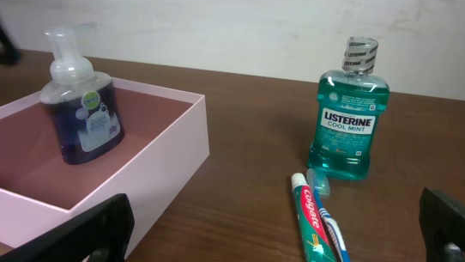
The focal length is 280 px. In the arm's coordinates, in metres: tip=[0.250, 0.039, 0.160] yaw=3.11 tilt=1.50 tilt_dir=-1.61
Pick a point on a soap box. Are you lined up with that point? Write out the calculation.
Soap box: at (47, 190)
Spot straight below the gripper: below the image
Offset right in the image ≈ -0.246 m
Offset up in the image ≈ 0.167 m
Image right, in the arm's axes = (cos(yaw), sin(yaw)) = (cos(3.11), sin(3.11)) = (-1.000, 0.032)
Image up, in the arm's axes = (-sin(yaw), cos(yaw)) = (-0.032, -1.000)
Move = offset right × image right + offset up × image up = -0.246 × (-1.000, 0.032) + 0.167 × (-0.032, -1.000) = (0.241, -0.175) m
Target = tip + move = (0.250, 0.039) + (0.241, -0.175) = (0.491, -0.136) m
Distance to move = √(0.241² + (-0.175)²) = 0.298 m
Lined up (within 0.02 m)? 0.298 ≥ 0.02, so no
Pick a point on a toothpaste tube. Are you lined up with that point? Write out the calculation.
Toothpaste tube: at (312, 231)
Spot straight below the gripper: below the image
Offset right in the image ≈ 0.053 m
Offset up in the image ≈ 0.111 m
Image right, in the arm's axes = (cos(yaw), sin(yaw)) = (cos(3.11), sin(3.11)) = (-1.000, 0.032)
Image up, in the arm's axes = (-sin(yaw), cos(yaw)) = (-0.032, -1.000)
Move = offset right × image right + offset up × image up = 0.053 × (-1.000, 0.032) + 0.111 × (-0.032, -1.000) = (-0.057, -0.109) m
Target = tip + move = (0.250, 0.039) + (-0.057, -0.109) = (0.193, -0.070) m
Distance to move = √((-0.057)² + (-0.109)²) = 0.123 m
Lined up (within 0.02 m)? 0.123 ≥ 0.02, so no
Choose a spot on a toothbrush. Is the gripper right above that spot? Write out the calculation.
Toothbrush: at (329, 222)
Spot straight below the gripper: below the image
Offset right in the image ≈ 0.072 m
Offset up in the image ≈ 0.124 m
Image right, in the arm's axes = (cos(yaw), sin(yaw)) = (cos(3.11), sin(3.11)) = (-1.000, 0.032)
Image up, in the arm's axes = (-sin(yaw), cos(yaw)) = (-0.032, -1.000)
Move = offset right × image right + offset up × image up = 0.072 × (-1.000, 0.032) + 0.124 × (-0.032, -1.000) = (-0.076, -0.122) m
Target = tip + move = (0.250, 0.039) + (-0.076, -0.122) = (0.174, -0.083) m
Distance to move = √((-0.076)² + (-0.122)²) = 0.144 m
Lined up (within 0.02 m)? 0.144 ≥ 0.02, so no
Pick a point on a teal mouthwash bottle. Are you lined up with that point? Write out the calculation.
Teal mouthwash bottle: at (354, 91)
Spot straight below the gripper: below the image
Offset right in the image ≈ 0.097 m
Offset up in the image ≈ 0.202 m
Image right, in the arm's axes = (cos(yaw), sin(yaw)) = (cos(3.11), sin(3.11)) = (-1.000, 0.032)
Image up, in the arm's axes = (-sin(yaw), cos(yaw)) = (-0.032, -1.000)
Move = offset right × image right + offset up × image up = 0.097 × (-1.000, 0.032) + 0.202 × (-0.032, -1.000) = (-0.103, -0.199) m
Target = tip + move = (0.250, 0.039) + (-0.103, -0.199) = (0.147, -0.160) m
Distance to move = √((-0.103)² + (-0.199)²) = 0.224 m
Lined up (within 0.02 m)? 0.224 ≥ 0.02, so no
